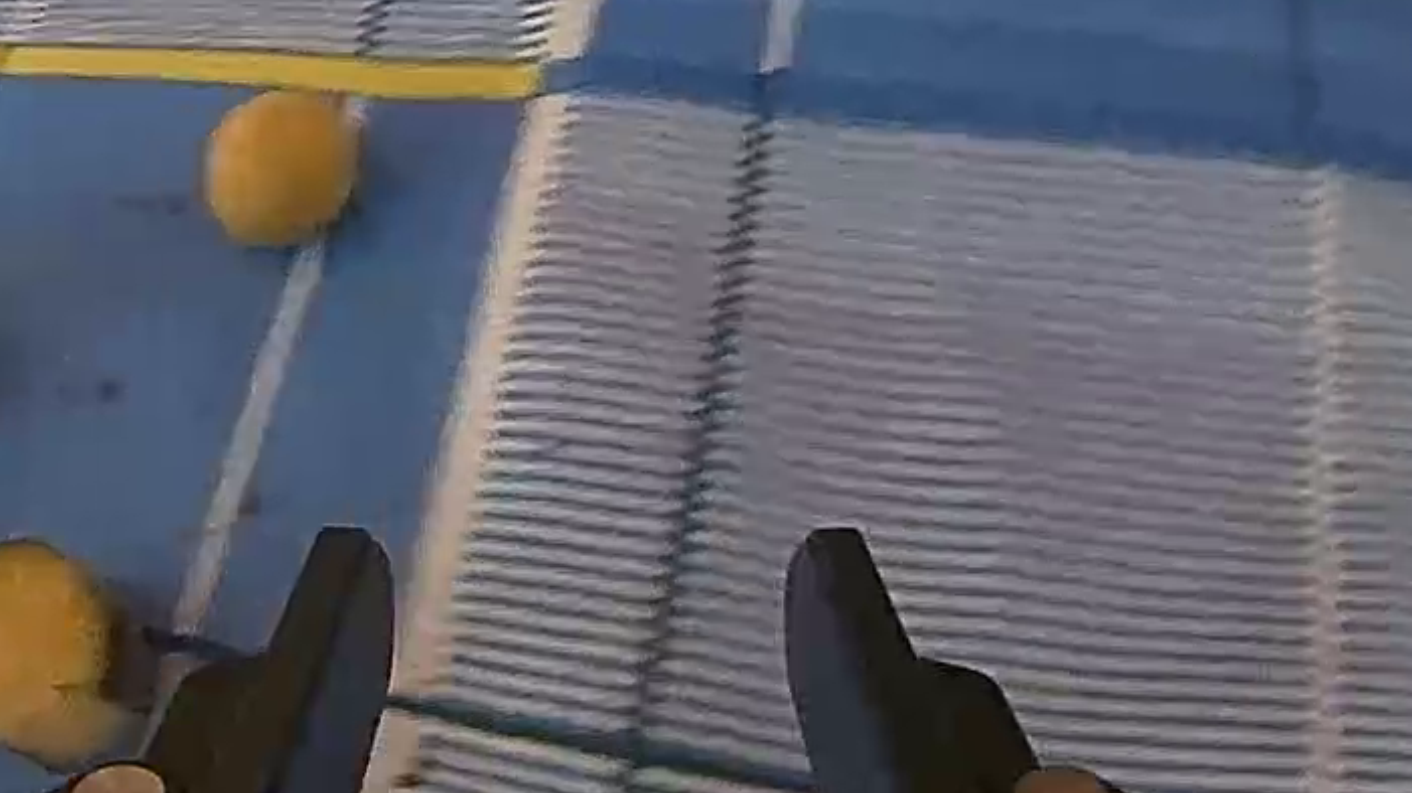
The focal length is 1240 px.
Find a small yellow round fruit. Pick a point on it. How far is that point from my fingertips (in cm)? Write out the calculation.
Where the fingertips would meet: pixel (596, 571), depth: about 12.9 cm
Small yellow round fruit: pixel (283, 155), depth: about 20.8 cm
Forward = object depth - fingertip depth = 20.8 - 12.9 = 7.9 cm
Right of the fingertips: about -5.3 cm
Down from the fingertips: about -4.9 cm
Straight-line distance = sqrt(forward^2 + right^2 + down^2) = sqrt(7.9^2 + (-5.3)^2 + (-4.9)^2) = 10.7 cm
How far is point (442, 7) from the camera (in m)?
0.233
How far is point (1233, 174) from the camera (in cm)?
18.2
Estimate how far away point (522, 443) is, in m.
0.189
